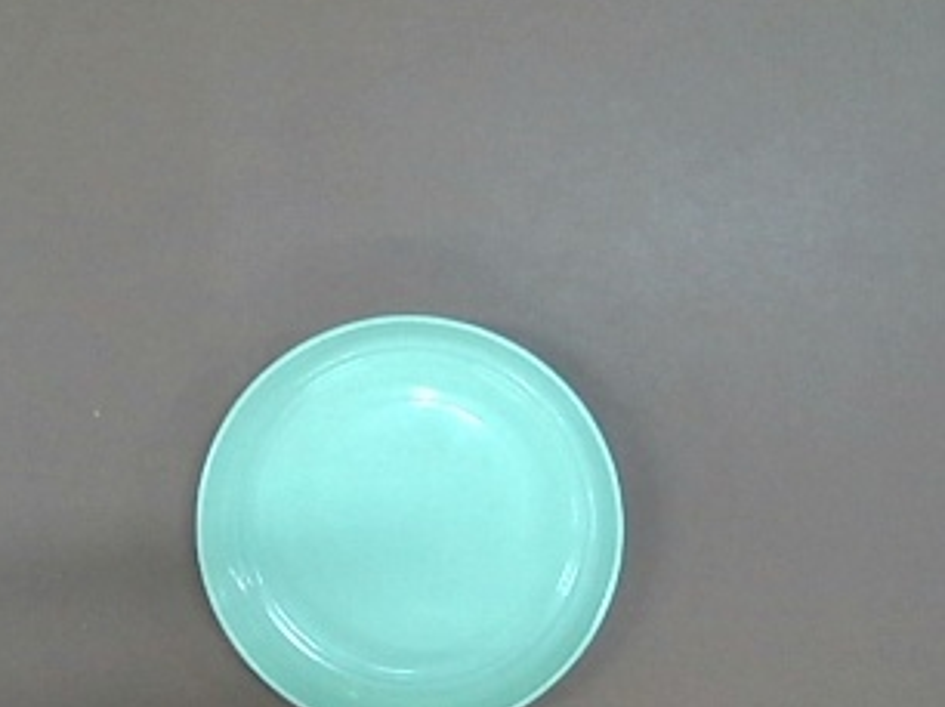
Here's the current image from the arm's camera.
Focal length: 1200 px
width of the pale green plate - 7.8 inches
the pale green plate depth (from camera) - 22.6 inches
